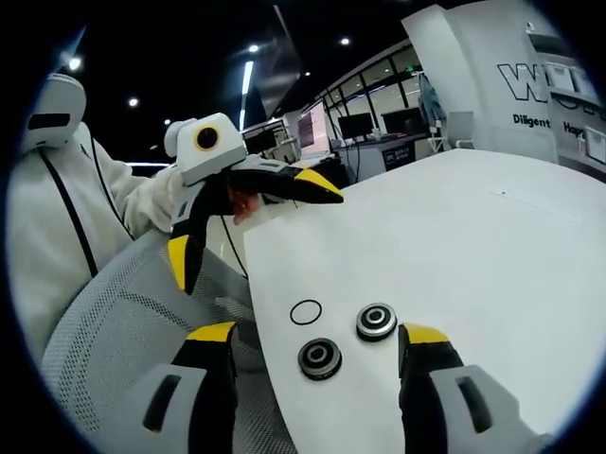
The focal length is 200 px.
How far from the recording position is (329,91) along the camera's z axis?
13.187 feet

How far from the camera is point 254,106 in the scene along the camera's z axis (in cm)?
383.7

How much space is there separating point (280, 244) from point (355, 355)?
32.3 cm

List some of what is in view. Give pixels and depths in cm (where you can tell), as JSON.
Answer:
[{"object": "ring", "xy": [305, 313]}, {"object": "grey mesh chair", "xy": [124, 323]}, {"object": "wheels", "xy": [321, 357], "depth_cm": 16.2}]

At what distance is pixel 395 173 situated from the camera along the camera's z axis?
0.695 m

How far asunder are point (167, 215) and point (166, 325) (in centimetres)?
17.7

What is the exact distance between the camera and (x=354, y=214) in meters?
0.478

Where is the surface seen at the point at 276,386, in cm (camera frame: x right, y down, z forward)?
(-3.6, 15.7, 15.9)

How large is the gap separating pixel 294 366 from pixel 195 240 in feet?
0.521

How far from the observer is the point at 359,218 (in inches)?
17.68

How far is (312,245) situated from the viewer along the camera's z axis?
0.406 meters

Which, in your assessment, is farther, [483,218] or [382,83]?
[382,83]

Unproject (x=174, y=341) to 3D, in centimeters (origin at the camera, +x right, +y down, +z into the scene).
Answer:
(-14.2, 11.2, 14.8)

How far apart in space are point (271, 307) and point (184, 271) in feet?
0.593

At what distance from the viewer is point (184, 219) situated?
14.7cm

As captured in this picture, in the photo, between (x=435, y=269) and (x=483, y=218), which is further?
(x=483, y=218)

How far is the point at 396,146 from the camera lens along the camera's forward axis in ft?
6.471

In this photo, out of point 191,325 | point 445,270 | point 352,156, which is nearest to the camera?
point 191,325
